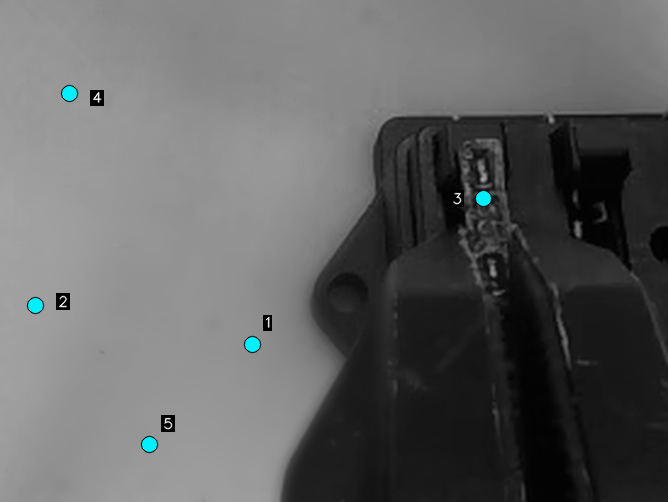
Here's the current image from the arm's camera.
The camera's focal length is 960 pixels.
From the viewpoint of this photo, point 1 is 13.2cm away.
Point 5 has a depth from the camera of 12.8cm.
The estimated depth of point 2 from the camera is 13.1cm.
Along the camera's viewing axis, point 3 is 11.1cm out.
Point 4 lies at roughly 13.8cm from the camera.
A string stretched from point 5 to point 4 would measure 5.0cm.
